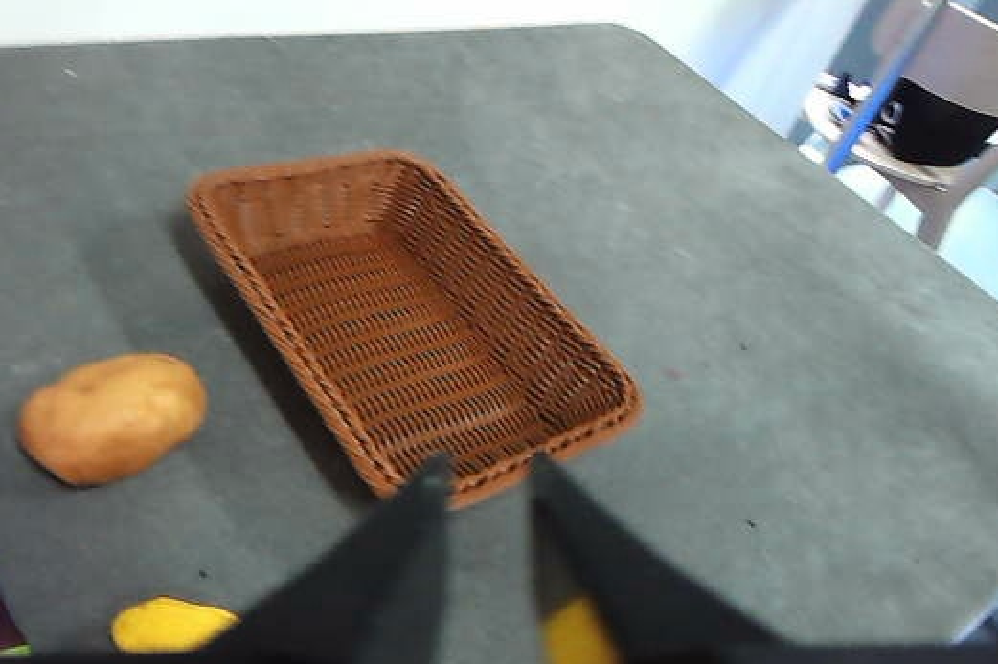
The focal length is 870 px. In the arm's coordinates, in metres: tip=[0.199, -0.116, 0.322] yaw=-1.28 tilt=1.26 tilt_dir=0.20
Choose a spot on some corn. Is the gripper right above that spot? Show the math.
Corn: pixel (167, 624)
Where the gripper would land: below the image
Offset right in the image ≈ -0.071 m
Offset up in the image ≈ 0.127 m
Image right, in the arm's axes = (cos(yaw), sin(yaw)) = (cos(-1.28), sin(-1.28)) = (0.287, -0.958)
Image up, in the arm's axes = (-sin(yaw), cos(yaw)) = (0.958, 0.287)
Move = offset right × image right + offset up × image up = -0.071 × (0.287, -0.958) + 0.127 × (0.958, 0.287) = (0.101, 0.104) m
New position = tip + move = (0.199, -0.116) + (0.101, 0.104) = (0.300, -0.012) m
Length of the move = √(0.101² + 0.104²) = 0.145 m
Lined up (within 0.02 m)? 0.145 ≥ 0.02, so no
